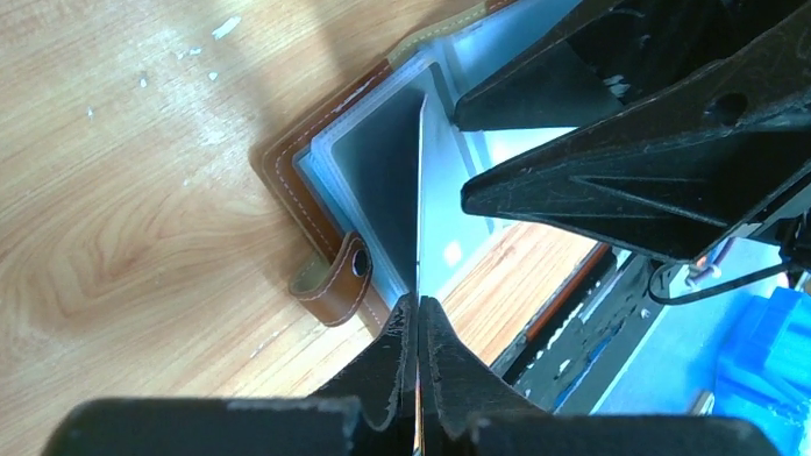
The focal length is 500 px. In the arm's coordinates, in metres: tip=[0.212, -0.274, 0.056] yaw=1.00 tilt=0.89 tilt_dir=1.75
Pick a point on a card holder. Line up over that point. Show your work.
Card holder: pixel (340, 177)
Where the gripper would land: (366, 279)
Offset right in the image ≈ -0.001 m
Offset up in the image ≈ 0.033 m
Image right, in the arm's axes = (cos(yaw), sin(yaw)) = (cos(1.00), sin(1.00)) = (0.540, 0.841)
Image up, in the arm's axes = (-sin(yaw), cos(yaw)) = (-0.841, 0.540)
Move = offset right × image right + offset up × image up = -0.001 × (0.540, 0.841) + 0.033 × (-0.841, 0.540) = (-0.028, 0.017) m
New position = tip + move = (0.212, -0.274) + (-0.028, 0.017) = (0.184, -0.257) m
Distance to move = √((-0.028)² + 0.017²) = 0.033 m
Already lined up (within 0.02 m)? 0.033 ≥ 0.02, so no
